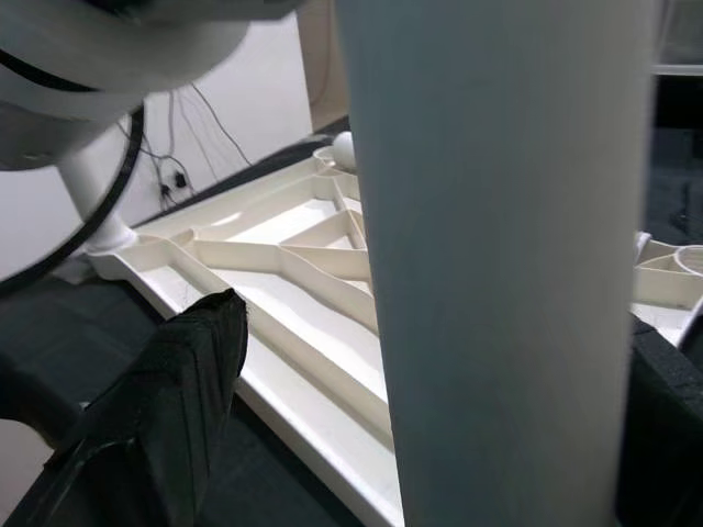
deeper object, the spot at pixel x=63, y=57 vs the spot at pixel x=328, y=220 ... The spot at pixel x=328, y=220.
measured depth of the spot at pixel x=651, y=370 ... 2.5 inches.
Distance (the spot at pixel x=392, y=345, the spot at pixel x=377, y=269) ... 0.5 inches.
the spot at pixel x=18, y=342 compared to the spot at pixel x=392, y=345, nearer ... The spot at pixel x=392, y=345.
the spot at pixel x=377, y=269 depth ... 2.6 inches.
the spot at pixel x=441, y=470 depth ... 2.7 inches.
